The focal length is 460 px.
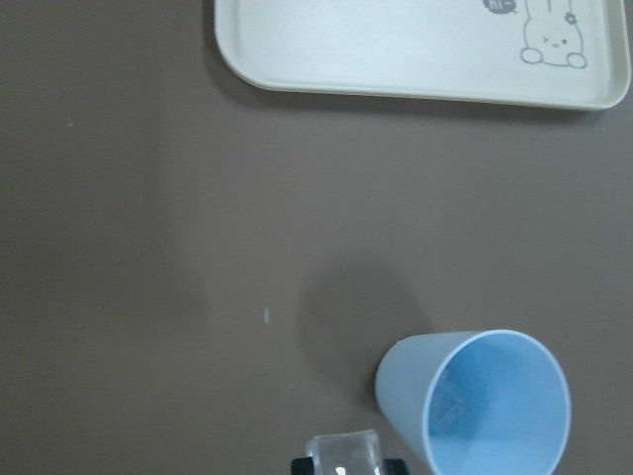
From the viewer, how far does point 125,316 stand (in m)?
0.246

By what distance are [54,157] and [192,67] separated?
0.091 meters

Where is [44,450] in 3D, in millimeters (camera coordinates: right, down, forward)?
(-137, 106, 229)

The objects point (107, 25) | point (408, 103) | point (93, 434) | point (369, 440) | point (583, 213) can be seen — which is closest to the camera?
point (369, 440)

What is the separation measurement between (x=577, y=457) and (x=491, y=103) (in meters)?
0.251

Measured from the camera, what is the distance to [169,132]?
0.262 metres

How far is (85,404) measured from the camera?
0.775 ft

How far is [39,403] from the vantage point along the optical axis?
231 mm

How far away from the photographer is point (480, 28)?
32.5 centimetres

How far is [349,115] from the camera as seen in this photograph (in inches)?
11.54

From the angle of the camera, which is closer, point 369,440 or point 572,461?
point 369,440

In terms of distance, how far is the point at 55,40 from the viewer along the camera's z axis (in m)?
0.251

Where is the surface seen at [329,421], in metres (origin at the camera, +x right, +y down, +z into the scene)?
(0.008, 0.106, 0.269)

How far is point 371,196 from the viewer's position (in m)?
0.291

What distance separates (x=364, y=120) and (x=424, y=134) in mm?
43

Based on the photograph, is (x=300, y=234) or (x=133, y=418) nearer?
(x=133, y=418)

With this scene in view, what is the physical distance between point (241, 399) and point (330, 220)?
4.56 inches

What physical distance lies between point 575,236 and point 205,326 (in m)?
0.264

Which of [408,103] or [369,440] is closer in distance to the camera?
[369,440]

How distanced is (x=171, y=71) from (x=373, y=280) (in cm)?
17.2

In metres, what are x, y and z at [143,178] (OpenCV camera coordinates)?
(-0.096, -0.034, 0.256)

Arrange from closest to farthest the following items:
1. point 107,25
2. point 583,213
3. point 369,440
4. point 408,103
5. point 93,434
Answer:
point 369,440 → point 93,434 → point 107,25 → point 408,103 → point 583,213

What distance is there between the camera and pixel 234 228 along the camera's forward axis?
0.266 m
